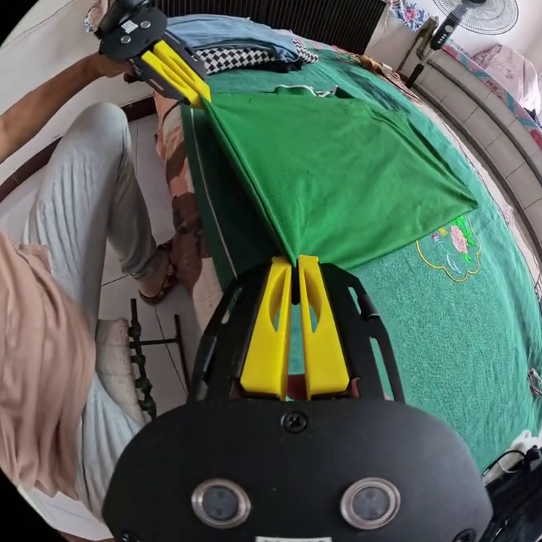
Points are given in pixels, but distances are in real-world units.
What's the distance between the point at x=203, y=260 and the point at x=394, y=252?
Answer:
approx 300 millimetres
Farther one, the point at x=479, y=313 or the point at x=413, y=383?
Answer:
My answer is the point at x=479, y=313.
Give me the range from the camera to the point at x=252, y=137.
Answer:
The camera is 308 millimetres from the point at x=252, y=137.
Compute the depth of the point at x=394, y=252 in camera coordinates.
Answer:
308 millimetres.
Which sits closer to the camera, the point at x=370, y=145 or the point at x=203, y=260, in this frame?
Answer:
The point at x=203, y=260.
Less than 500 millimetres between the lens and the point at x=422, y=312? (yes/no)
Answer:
yes
